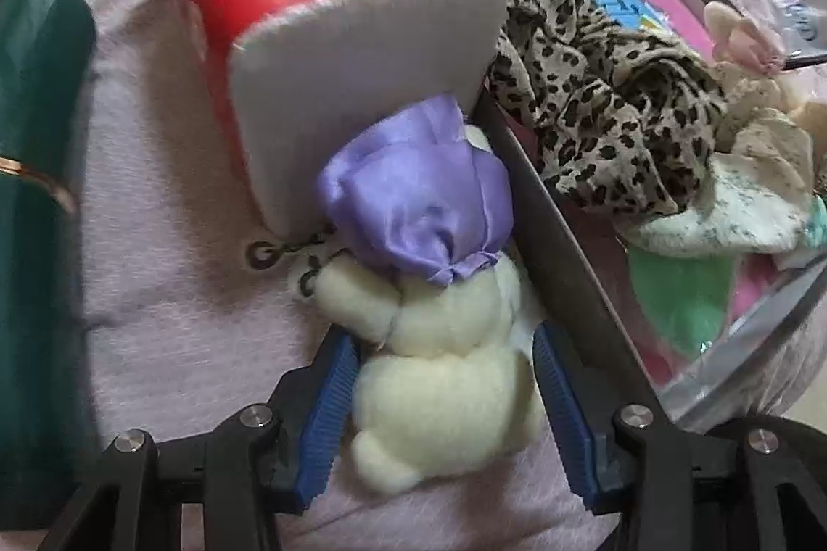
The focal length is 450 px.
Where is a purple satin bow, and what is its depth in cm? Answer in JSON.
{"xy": [410, 193], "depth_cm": 10.0}
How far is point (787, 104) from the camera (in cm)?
13.6
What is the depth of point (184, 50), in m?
0.164
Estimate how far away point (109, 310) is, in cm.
11.5
